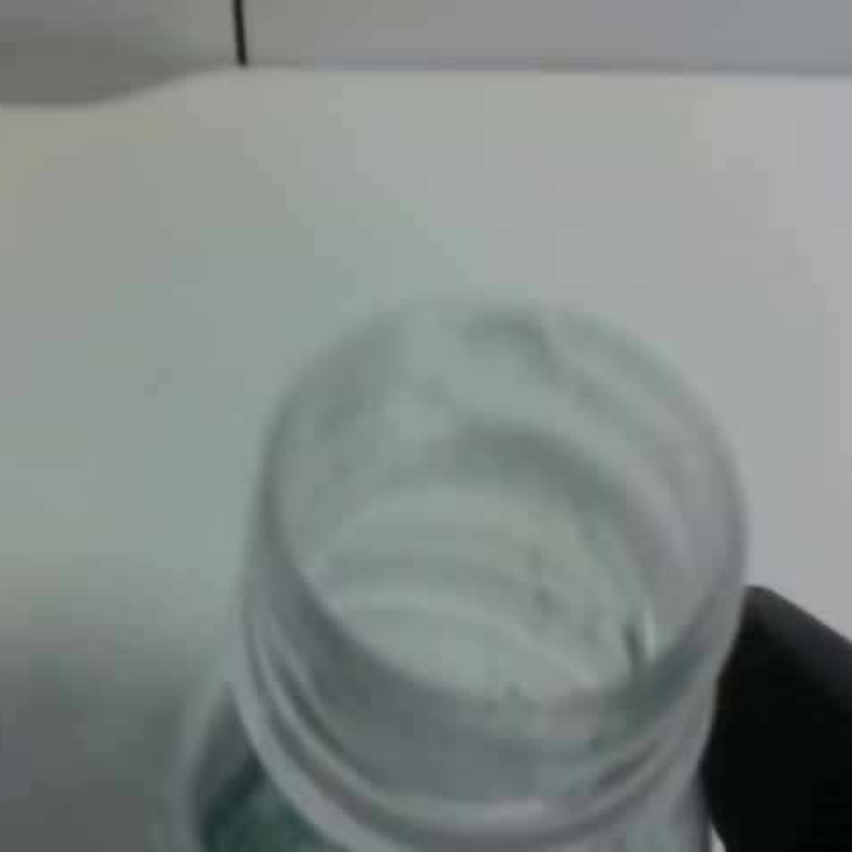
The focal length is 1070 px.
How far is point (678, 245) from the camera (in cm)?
32.4
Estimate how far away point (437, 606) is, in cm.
24.7
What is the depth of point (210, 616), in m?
0.245
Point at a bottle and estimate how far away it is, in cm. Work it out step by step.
Pixel: (489, 599)
Opposite edges: (245, 577), (741, 577)
Apparent size = 741 - 245 = 496 px
True size ≈ 11.5 cm
Distance = focal length × true size / apparent size = 1070 × 11.5 / 496 = 24.8 cm
